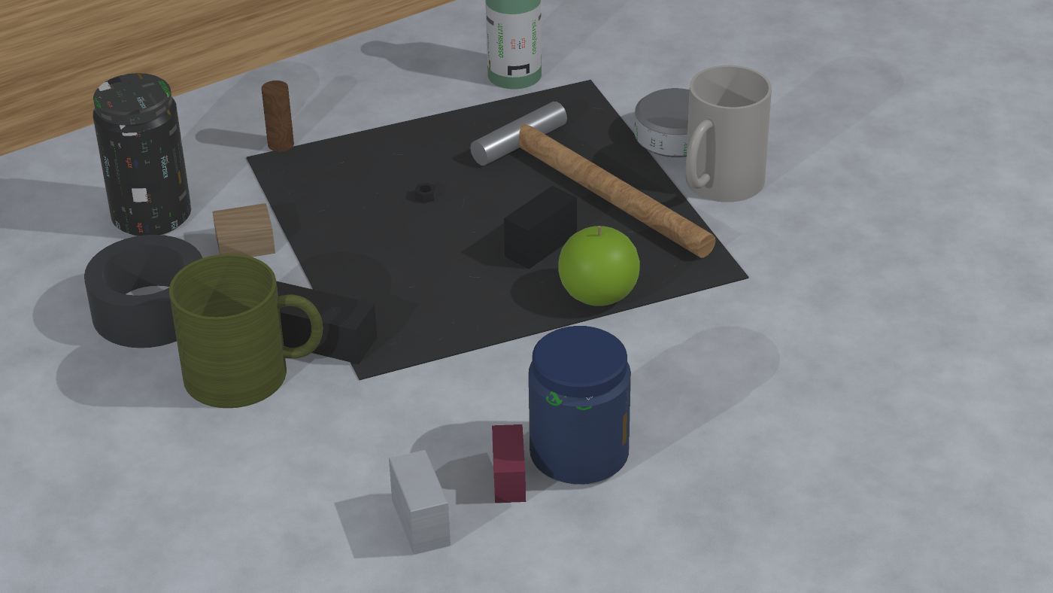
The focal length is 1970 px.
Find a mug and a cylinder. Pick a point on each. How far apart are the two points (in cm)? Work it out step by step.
Mug: at (238, 342), depth: about 168.1 cm
Cylinder: at (277, 115), depth: about 200.9 cm
Offset across the image: about 22.4 cm
Depth offset = 200.9 - 168.1 = 32.8 cm
Straight-line distance = sqrt(offset across the image^2 + depth offset^2) = sqrt(22.4^2 + 32.8^2) = 39.7 cm
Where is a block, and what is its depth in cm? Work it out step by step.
Position in the image: (420, 502)
Edges: (401, 455), (438, 547)
Size in the image = sqrt((438 - 401)^2 + (547 - 455)^2) = 99 px
Real size: about 8.0 cm
Depth = focal length * real size / size in the image = 1970 * 8.0 / 99 = 159.2 cm
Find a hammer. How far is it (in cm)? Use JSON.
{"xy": [588, 174], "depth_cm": 195.7}
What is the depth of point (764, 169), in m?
1.963
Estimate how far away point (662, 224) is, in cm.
189.5
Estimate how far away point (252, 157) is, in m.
2.028
